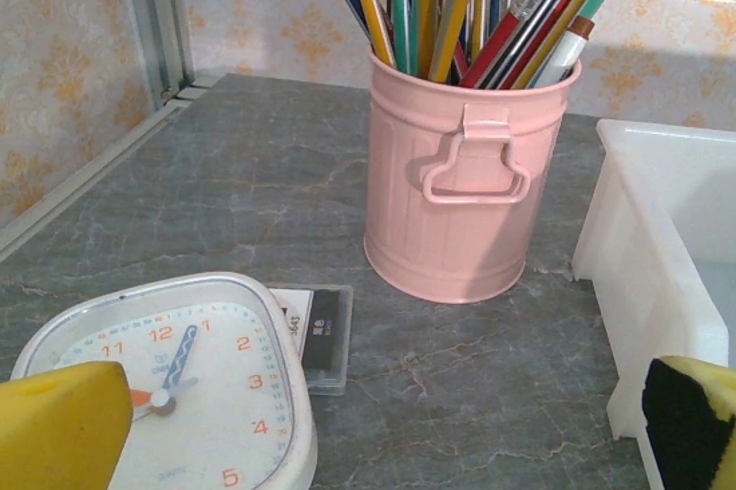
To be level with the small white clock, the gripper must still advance 44 mm.
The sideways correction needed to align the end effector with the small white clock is 49 mm left.
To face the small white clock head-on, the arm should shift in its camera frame down.
